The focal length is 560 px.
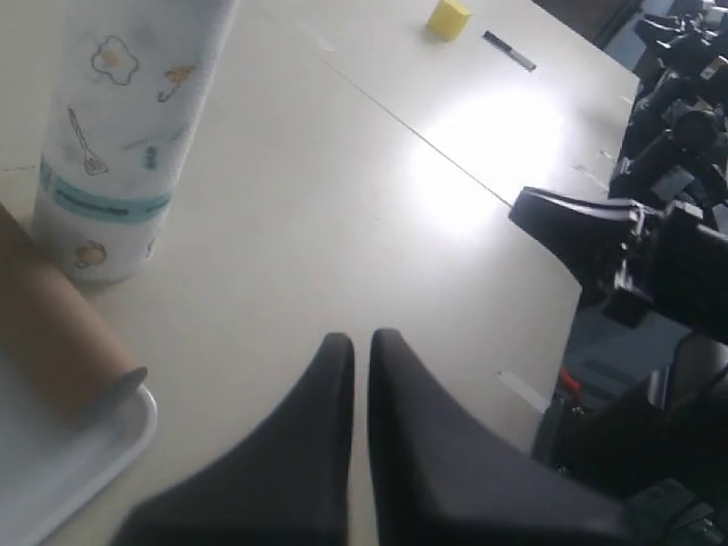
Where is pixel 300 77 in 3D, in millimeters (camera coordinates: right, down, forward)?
(-80, -224, 740)

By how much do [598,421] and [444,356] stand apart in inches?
5.21

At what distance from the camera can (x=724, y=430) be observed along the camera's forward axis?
34.2 cm

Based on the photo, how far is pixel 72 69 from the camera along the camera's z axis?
29.3 centimetres

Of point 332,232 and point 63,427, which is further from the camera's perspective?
point 332,232

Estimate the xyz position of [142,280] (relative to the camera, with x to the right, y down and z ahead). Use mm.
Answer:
(-160, 24, 411)

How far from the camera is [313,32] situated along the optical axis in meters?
0.857

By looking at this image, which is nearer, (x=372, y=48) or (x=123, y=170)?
(x=123, y=170)

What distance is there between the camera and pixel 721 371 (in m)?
0.350

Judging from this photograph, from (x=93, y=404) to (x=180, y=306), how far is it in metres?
0.112

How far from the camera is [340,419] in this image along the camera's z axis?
0.082 metres

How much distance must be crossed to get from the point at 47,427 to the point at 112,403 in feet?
0.112

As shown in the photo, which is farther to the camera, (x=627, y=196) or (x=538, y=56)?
(x=538, y=56)

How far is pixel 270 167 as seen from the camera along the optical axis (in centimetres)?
57.3

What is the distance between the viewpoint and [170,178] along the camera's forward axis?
359 mm

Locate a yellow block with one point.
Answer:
(448,17)

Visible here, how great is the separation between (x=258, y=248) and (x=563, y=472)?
0.992 feet

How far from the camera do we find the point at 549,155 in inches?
37.30
